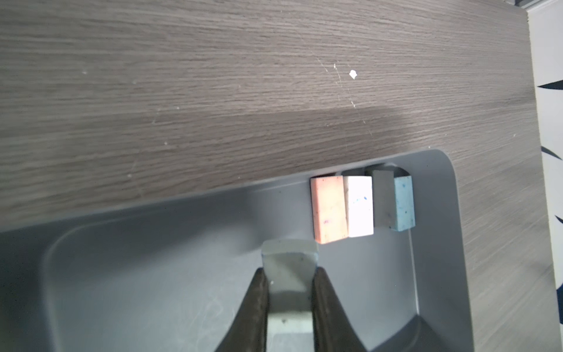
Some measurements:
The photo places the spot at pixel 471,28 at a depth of 26.0 centimetres.
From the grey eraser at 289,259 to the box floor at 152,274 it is 8.3 centimetres.
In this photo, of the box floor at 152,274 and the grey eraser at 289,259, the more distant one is the box floor.
